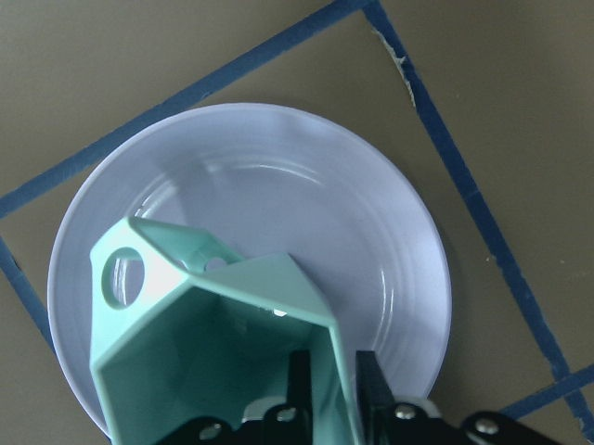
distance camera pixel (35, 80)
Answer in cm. 23.0
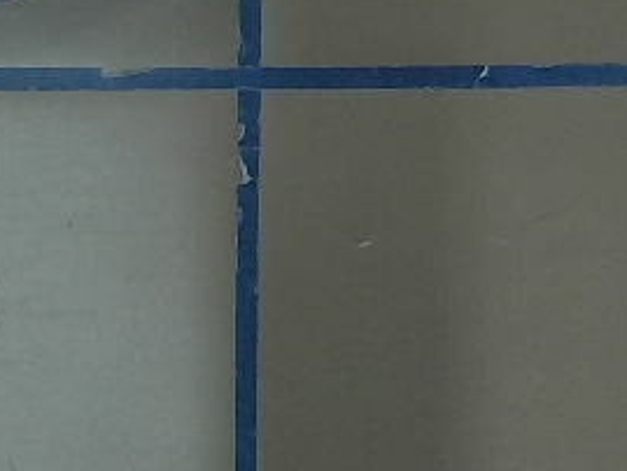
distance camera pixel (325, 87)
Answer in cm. 47.4
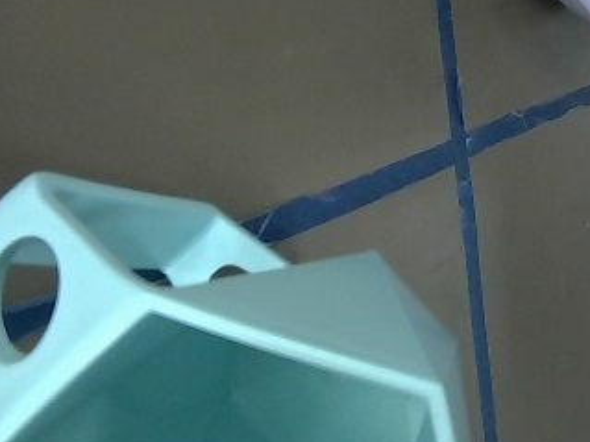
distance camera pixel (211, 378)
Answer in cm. 19.3
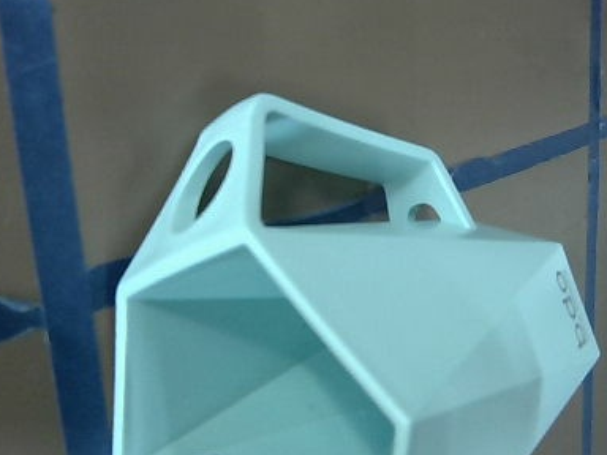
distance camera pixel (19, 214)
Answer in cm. 14.7
